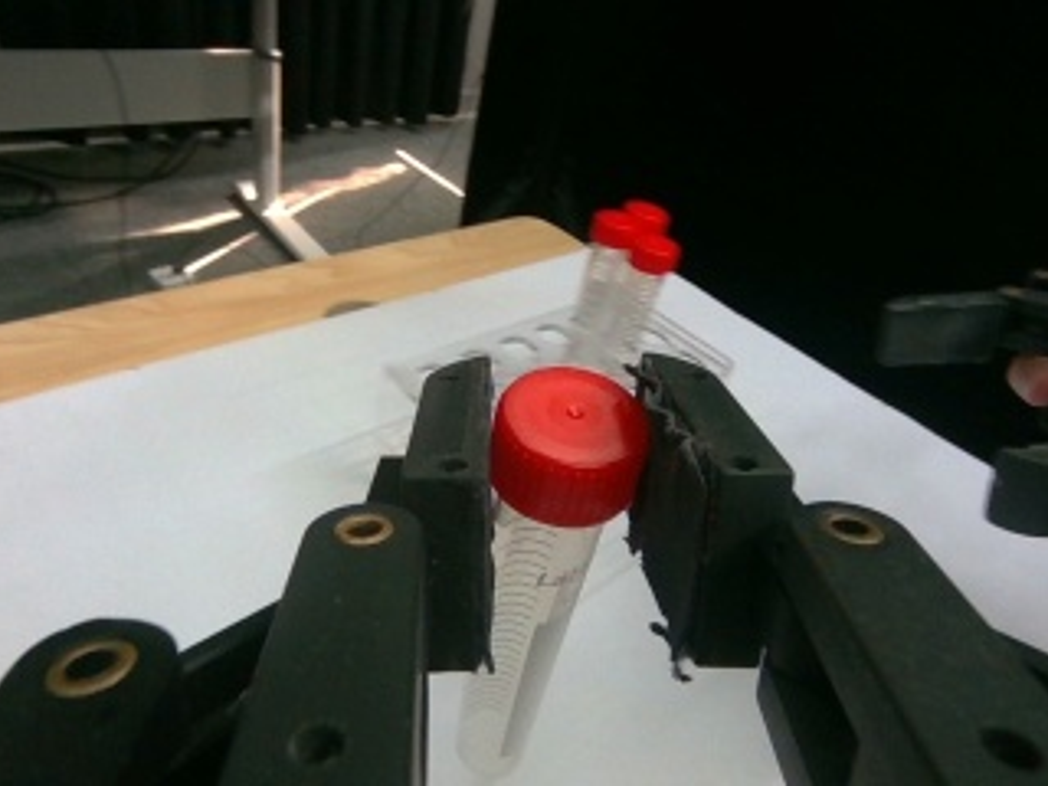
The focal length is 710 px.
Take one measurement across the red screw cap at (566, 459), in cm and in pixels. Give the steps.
Physical size ≈ 2.1 cm
Edge pixels: (556, 526), (582, 368)
Apparent size = √((582 - 556)² + (526 - 368)²) = 160 px
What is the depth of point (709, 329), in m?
0.523
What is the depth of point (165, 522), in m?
0.303
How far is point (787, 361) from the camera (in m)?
0.508
